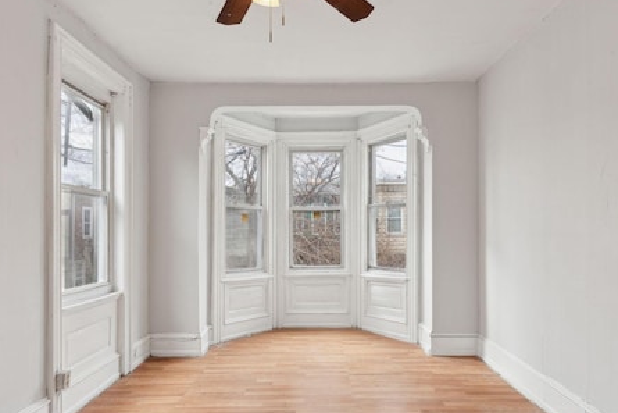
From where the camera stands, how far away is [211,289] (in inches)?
187

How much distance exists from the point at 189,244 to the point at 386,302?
2.21 meters

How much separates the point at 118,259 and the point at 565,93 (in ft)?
10.8

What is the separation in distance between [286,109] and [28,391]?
2.99 metres

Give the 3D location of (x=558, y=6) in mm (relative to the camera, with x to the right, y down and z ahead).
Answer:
(1490, -1184, 2906)

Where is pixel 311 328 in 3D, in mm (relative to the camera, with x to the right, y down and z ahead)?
(35, 1426, 5489)

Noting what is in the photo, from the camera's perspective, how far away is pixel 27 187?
259cm

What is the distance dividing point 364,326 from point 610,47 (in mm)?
3787

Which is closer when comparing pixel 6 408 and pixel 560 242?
pixel 6 408

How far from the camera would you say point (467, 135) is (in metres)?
4.33

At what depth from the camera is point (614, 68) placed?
235 cm

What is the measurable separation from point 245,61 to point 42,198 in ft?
6.05

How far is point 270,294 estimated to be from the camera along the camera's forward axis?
5.48m

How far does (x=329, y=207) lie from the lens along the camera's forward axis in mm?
5620

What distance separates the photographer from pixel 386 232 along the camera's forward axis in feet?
17.4

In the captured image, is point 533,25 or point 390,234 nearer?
point 533,25

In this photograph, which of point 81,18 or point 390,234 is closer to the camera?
point 81,18

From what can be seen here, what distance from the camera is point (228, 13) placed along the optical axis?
233 cm

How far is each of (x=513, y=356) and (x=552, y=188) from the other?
1.33 meters

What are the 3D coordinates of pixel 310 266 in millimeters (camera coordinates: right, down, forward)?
(20, 717, 5665)

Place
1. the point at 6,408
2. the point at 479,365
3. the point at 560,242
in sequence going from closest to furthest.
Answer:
1. the point at 6,408
2. the point at 560,242
3. the point at 479,365

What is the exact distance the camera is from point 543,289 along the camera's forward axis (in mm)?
2994

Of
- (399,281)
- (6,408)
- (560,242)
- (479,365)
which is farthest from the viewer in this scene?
(399,281)
